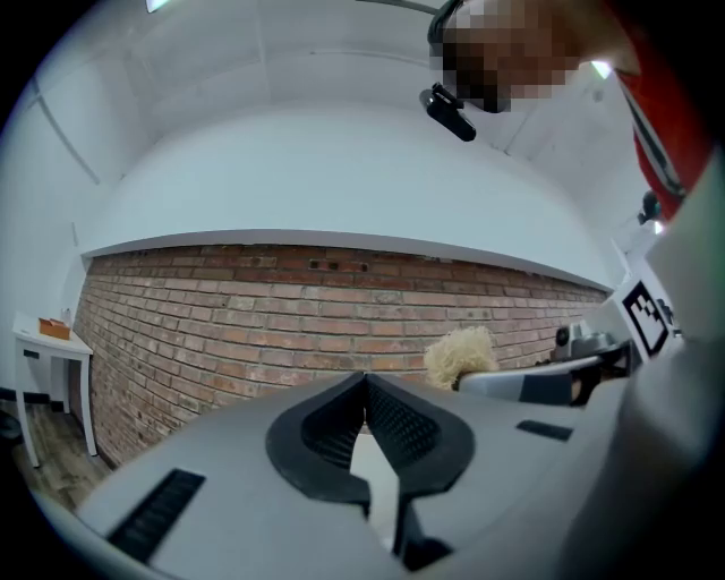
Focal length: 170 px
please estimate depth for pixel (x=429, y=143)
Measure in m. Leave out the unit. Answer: 0.915
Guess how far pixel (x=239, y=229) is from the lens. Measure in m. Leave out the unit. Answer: 0.519
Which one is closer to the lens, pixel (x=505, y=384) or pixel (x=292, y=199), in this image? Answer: pixel (x=505, y=384)
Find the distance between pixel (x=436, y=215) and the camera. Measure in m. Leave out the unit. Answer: 0.632
